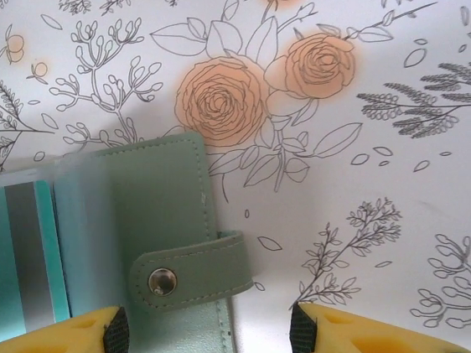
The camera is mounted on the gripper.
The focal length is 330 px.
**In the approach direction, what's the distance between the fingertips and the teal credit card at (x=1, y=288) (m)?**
Still 0.038 m.

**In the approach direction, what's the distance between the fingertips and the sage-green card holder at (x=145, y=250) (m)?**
Still 0.043 m.

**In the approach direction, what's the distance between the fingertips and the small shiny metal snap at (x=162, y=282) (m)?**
Still 0.027 m.

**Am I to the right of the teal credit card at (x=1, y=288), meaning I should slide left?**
Yes.

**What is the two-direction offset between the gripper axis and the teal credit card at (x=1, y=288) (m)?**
You'd move 0.087 m to the left and 0.021 m down.

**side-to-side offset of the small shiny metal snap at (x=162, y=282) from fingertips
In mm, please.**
It comes to 17 mm to the left.

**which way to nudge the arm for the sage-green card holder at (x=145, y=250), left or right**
Left.

